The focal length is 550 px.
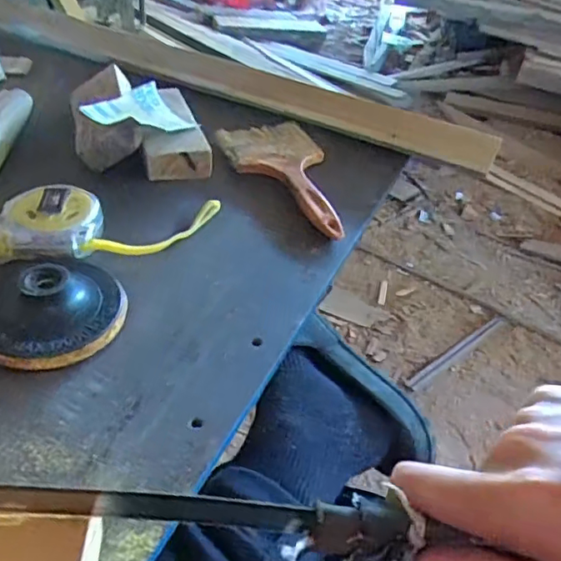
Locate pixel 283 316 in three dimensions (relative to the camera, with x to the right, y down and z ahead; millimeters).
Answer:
(2, 24, 378)

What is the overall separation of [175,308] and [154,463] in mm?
113

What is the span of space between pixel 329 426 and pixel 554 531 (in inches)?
12.20

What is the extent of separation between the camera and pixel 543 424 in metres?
0.215

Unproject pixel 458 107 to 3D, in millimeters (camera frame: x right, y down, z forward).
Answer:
(737, -713, 2274)

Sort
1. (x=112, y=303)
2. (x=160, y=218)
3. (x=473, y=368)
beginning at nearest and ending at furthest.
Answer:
(x=112, y=303) → (x=160, y=218) → (x=473, y=368)

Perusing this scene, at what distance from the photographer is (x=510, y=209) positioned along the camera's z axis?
6.176ft

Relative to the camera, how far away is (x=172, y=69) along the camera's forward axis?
0.646m

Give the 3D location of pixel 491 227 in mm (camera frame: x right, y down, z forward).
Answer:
(709, -180, 1863)

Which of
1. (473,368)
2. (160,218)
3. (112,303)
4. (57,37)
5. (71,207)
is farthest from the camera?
(473,368)

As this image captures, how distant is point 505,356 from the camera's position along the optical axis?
1405mm

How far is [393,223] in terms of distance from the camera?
6.063ft

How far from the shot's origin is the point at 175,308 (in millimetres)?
371

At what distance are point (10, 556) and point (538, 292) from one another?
1639 millimetres

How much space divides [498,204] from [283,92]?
4.959ft

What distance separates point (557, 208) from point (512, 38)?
70.2 centimetres

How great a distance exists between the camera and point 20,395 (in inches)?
12.24

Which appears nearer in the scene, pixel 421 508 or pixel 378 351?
pixel 421 508

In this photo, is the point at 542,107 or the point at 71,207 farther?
the point at 542,107

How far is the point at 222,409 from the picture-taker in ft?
1.043

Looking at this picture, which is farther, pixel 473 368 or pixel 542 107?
pixel 542 107

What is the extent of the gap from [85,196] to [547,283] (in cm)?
153.8

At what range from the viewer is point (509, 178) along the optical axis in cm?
202.5
